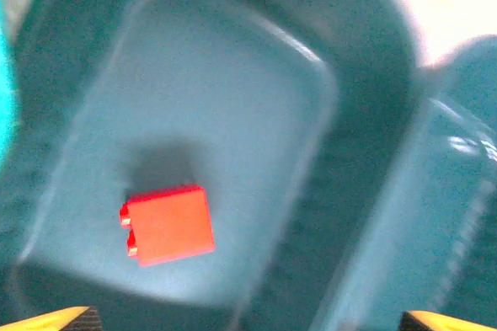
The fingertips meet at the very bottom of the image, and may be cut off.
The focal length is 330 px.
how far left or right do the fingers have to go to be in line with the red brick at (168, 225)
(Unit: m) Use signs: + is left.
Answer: +0.041
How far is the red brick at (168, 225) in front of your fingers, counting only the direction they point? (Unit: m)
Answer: 0.075
